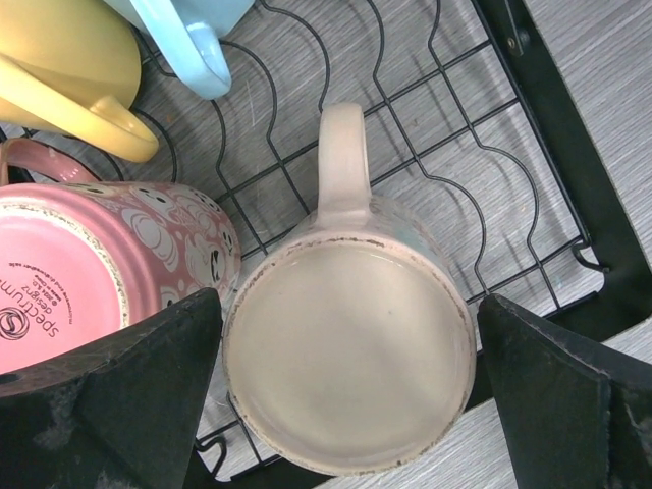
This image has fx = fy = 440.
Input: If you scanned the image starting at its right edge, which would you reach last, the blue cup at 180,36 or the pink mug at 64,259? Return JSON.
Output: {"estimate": "the pink mug"}
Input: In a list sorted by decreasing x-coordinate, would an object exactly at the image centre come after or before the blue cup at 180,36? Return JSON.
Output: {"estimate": "before"}
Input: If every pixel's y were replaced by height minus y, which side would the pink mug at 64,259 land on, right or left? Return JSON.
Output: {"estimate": "left"}
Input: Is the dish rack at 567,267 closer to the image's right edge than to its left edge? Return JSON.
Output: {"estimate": "yes"}
